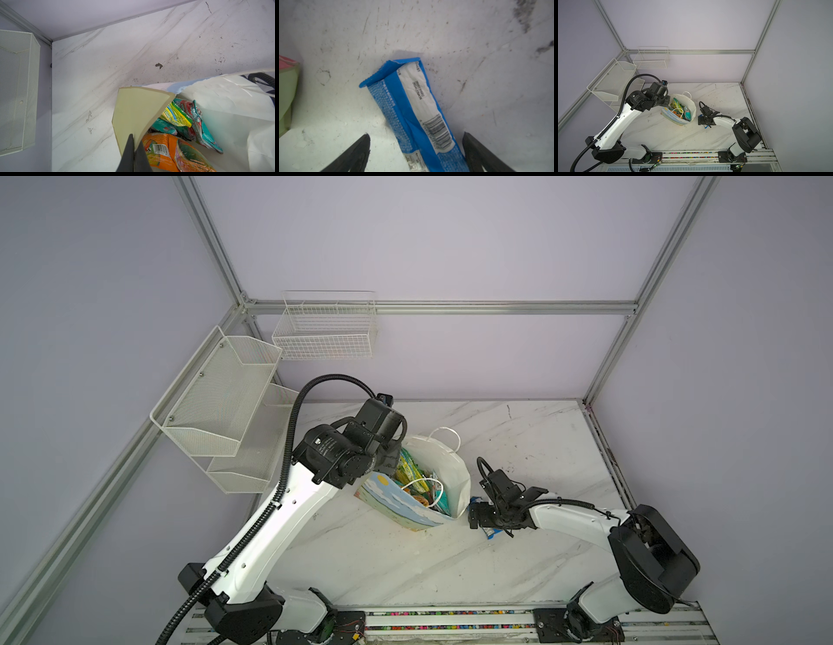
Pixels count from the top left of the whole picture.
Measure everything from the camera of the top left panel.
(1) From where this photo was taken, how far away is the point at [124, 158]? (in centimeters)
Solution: 6.6
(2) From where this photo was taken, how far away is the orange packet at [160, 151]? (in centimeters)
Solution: 15.8
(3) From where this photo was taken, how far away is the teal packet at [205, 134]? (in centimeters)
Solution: 19.7
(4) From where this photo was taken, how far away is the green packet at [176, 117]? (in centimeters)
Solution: 20.8
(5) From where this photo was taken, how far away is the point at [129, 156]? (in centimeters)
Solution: 6.7
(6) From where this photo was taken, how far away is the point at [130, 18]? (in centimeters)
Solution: 51.3
